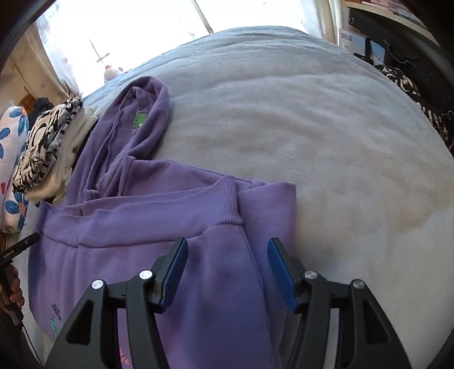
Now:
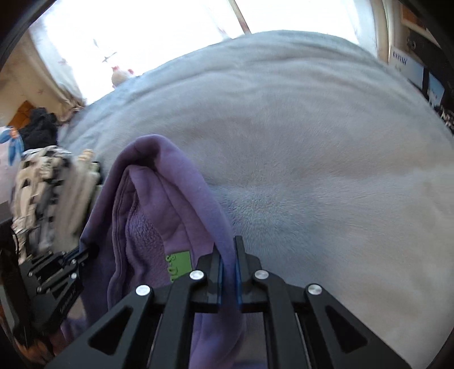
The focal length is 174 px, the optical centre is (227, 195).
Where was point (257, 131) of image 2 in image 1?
[192, 77]
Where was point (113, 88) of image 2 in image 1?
[105, 83]
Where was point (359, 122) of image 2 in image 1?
[260, 62]
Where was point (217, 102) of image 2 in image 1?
[175, 71]
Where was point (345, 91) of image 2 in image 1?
[259, 52]
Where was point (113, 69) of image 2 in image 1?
[106, 67]
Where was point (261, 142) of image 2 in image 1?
[193, 80]
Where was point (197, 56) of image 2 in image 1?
[171, 52]
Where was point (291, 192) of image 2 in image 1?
[202, 91]
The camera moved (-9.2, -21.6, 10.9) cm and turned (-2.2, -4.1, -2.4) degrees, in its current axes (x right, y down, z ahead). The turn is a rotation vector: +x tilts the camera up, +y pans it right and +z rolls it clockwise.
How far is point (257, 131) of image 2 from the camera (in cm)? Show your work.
Match in image 1: (192, 77)
Lens distortion: too large to triangulate
Estimated depth ≈ 23.5 cm
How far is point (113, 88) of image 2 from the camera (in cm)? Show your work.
Match in image 1: (105, 83)
Lens distortion: too large to triangulate
Estimated depth ≈ 70.1 cm
